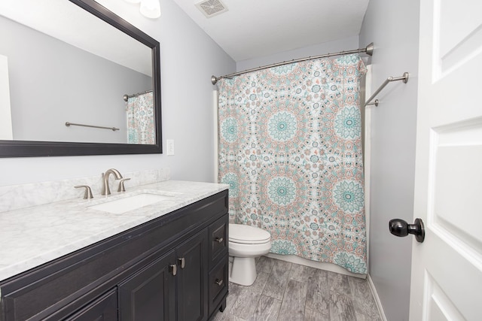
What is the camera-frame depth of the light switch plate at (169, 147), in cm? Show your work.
Opposite edges: (170, 139), (170, 155)
True size across the line of sight ≈ 13.4 cm
Size in the image = 155 − 139 = 16 px
Focal length ≈ 190 px
Distance = focal length × true size ÷ size in the image = 190 × 13.4 ÷ 16 = 159.1 cm
